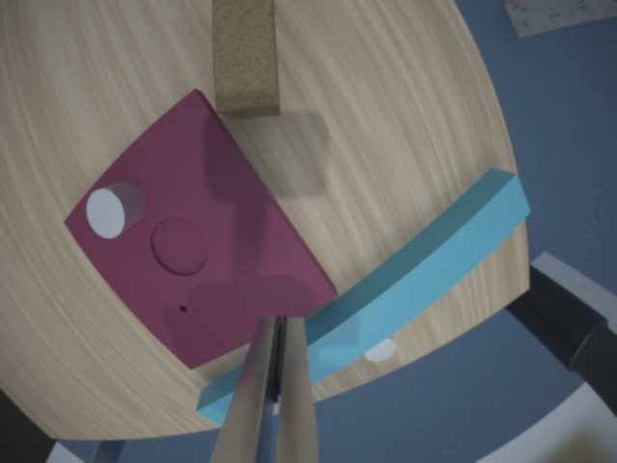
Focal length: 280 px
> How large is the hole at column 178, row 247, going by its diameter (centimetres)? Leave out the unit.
3.4
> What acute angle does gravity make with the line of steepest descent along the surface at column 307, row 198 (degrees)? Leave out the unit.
90
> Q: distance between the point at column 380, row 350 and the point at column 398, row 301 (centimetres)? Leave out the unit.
6.1
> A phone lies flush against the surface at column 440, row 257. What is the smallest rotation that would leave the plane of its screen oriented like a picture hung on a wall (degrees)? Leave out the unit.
90
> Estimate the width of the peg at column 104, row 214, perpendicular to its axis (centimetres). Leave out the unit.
2.4
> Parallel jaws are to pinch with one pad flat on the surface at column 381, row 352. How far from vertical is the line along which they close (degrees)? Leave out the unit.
0
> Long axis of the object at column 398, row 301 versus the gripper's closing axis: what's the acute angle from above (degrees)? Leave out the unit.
40
